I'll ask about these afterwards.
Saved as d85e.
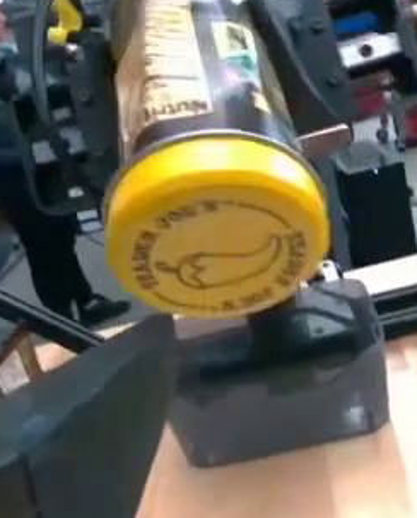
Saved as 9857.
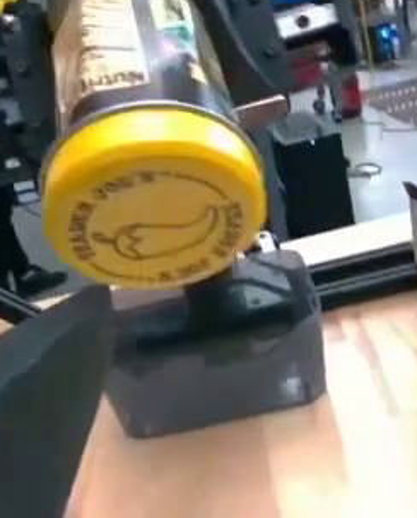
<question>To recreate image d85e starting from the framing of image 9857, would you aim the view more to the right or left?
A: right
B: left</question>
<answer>B: left</answer>
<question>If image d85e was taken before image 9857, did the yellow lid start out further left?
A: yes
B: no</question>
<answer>B: no</answer>
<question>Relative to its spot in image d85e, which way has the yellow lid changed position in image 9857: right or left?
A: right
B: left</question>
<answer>B: left</answer>
